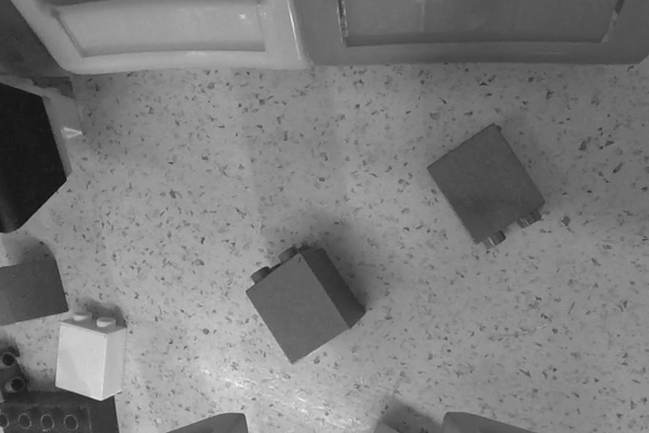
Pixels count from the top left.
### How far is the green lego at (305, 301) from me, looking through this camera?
About 7.3 inches

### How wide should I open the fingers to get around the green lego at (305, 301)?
About 1.7 inches

